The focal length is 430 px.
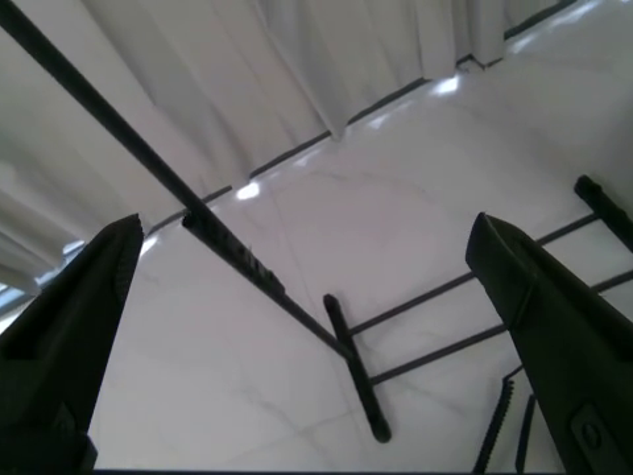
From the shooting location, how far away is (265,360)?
1.22 m

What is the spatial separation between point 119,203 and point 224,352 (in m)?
0.68

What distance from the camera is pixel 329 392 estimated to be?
1122mm

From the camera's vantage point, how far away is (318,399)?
1123mm

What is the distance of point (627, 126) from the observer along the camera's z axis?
122.5 centimetres

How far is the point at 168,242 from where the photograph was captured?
158.6 centimetres

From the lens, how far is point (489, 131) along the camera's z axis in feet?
4.48

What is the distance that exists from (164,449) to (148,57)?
1112 millimetres

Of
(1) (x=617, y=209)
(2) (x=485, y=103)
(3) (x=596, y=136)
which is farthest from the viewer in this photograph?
(2) (x=485, y=103)

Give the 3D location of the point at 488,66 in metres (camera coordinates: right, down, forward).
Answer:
(0.573, -0.574, 1.494)

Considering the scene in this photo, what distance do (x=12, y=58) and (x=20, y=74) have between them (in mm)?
44

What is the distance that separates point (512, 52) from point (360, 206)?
0.73 metres

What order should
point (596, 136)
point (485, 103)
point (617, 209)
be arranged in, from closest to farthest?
1. point (617, 209)
2. point (596, 136)
3. point (485, 103)

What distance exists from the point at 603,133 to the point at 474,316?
2.052 ft

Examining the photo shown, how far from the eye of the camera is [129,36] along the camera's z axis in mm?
1077

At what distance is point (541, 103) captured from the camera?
134.9 centimetres

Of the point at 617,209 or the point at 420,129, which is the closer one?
the point at 617,209

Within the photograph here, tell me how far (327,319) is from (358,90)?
0.80 metres

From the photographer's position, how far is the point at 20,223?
137.6cm

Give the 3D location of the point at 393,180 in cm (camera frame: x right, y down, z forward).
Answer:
(24.1, -18.2, 139.2)

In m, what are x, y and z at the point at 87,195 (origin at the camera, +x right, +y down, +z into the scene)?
(-0.783, -0.143, 1.387)

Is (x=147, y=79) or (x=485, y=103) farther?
(x=485, y=103)

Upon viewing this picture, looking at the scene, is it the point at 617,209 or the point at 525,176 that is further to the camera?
the point at 525,176
